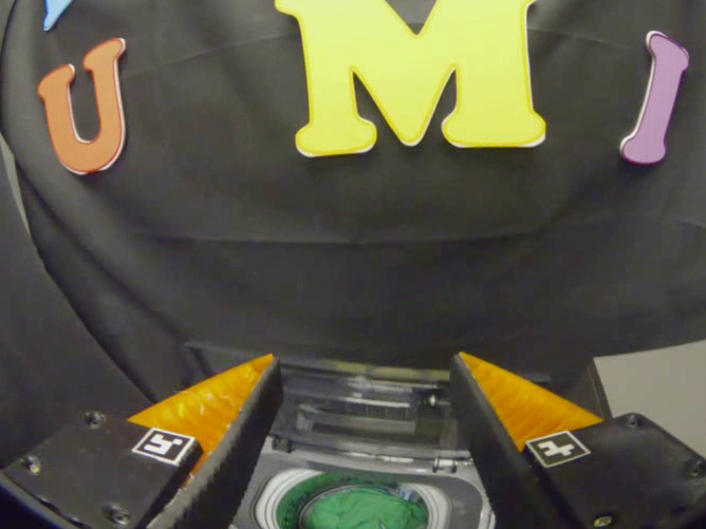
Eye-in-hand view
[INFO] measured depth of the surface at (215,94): 399 mm.
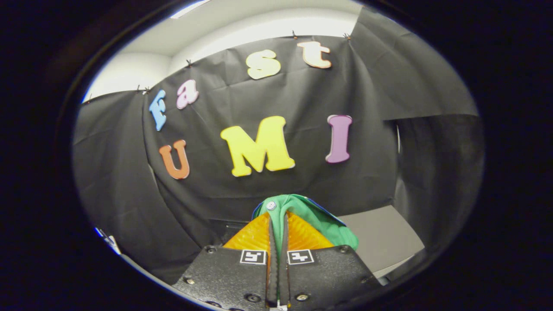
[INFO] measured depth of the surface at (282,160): 715 mm.
